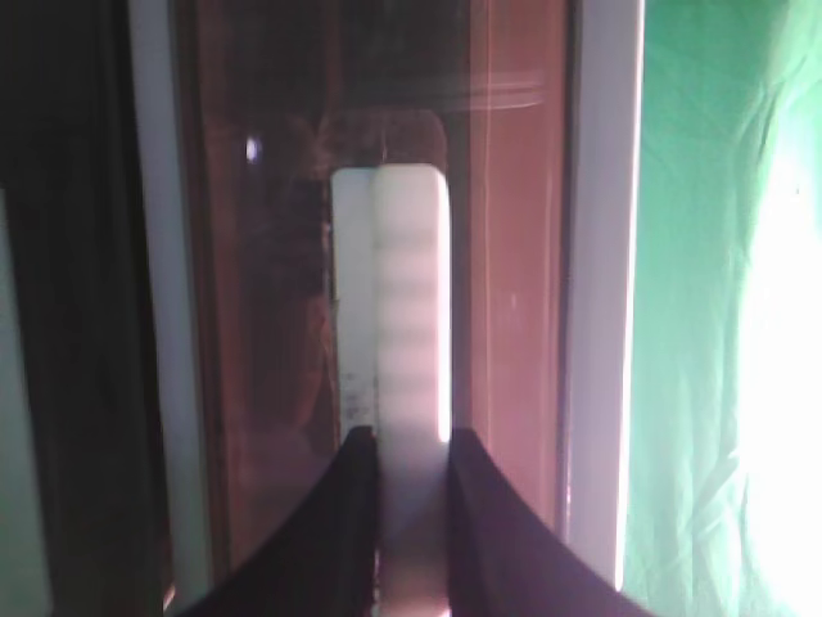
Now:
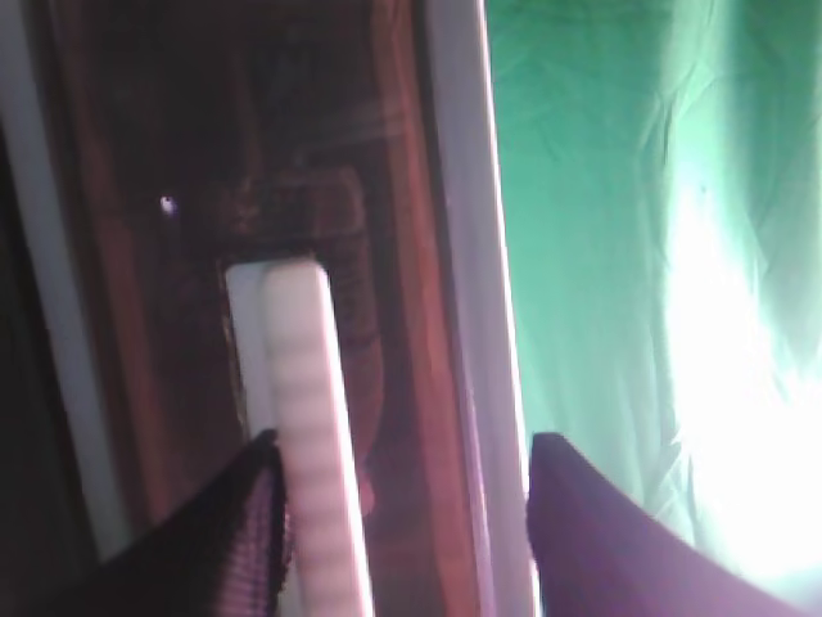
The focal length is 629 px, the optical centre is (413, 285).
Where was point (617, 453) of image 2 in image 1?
[670, 458]
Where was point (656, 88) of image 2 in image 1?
[762, 77]
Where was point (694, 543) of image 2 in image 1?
[740, 566]
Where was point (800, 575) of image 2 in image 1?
out of view
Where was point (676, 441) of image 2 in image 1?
[734, 455]
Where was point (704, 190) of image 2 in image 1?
[799, 193]
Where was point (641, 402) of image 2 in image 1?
[703, 409]
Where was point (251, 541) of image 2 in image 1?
on the gripper
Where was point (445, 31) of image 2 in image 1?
out of view
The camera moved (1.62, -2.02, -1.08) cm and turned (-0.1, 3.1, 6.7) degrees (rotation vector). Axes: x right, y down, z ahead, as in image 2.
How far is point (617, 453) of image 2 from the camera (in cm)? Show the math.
In image 1: (670, 458)
Lens distortion: small
With the camera's turn undone = (670, 458) rotated by (0.1, -3.1, -6.7) degrees = (649, 425)
Shift in x = 649 − 617 = 32 px
Pixels from centre = 649 − 413 = 236 px
Depth = (focal length × move right − pixels from centre × move ahead) / shift = (629 × 1.62 − 236 × (-1.08)) / 32 = (1018.98 − (-254.88)) / 32 = 1273.86 / 32 = 39.8 cm
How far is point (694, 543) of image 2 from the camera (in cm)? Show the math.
In image 1: (740, 566)
Lens distortion: small
With the camera's turn undone = (740, 566) rotated by (0.1, -3.1, -6.7) degrees = (727, 520)
Shift in x = 727 − 694 = 33 px
Pixels from centre = 727 − 413 = 314 px
Depth = (focal length × move right − pixels from centre × move ahead) / shift = (629 × 1.62 − 314 × (-1.08)) / 33 = (1018.98 − (-339.12)) / 33 = 1358.1 / 33 = 41.2 cm
